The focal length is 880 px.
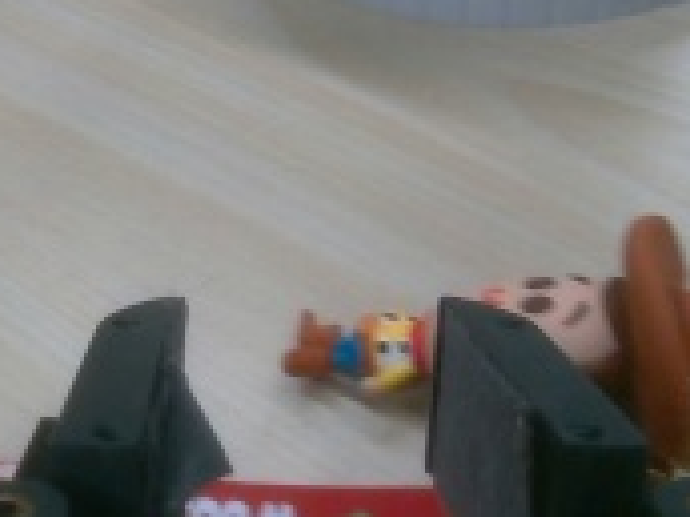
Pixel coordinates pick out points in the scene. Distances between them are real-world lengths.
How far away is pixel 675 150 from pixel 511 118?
35 mm

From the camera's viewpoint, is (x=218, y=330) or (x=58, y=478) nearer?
(x=58, y=478)

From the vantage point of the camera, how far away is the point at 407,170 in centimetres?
20.3

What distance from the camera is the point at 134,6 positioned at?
0.253 metres

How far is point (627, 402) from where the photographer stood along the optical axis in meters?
0.146

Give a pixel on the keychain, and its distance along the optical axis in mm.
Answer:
(575,318), 145 mm

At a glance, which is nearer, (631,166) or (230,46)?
(631,166)

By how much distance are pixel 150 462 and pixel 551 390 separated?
0.036 meters

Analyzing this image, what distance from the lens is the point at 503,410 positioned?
3.24 inches

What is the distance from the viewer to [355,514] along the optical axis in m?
0.148

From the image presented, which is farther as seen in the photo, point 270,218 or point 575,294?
point 270,218

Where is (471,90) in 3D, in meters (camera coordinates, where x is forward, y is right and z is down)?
(0.216, 0.029, -0.040)

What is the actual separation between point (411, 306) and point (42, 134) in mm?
111

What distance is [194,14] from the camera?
24.7 cm

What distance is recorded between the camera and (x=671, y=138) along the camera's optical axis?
7.90 inches

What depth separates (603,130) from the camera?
20.4 centimetres

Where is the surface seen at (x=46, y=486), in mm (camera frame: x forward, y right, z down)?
(68, -24, 19)
